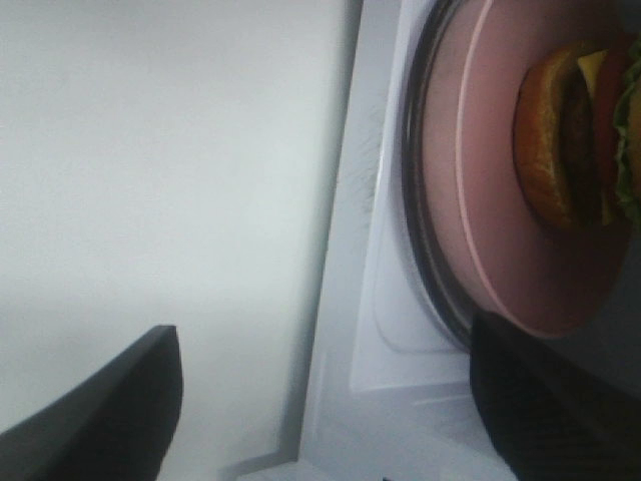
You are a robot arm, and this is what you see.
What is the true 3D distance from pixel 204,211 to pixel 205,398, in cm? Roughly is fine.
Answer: 9cm
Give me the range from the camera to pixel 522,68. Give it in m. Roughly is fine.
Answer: 0.27m
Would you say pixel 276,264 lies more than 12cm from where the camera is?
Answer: yes
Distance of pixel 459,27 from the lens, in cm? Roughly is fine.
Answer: 21cm
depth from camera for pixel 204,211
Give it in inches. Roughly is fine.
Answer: 9in
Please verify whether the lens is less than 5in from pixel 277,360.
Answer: no
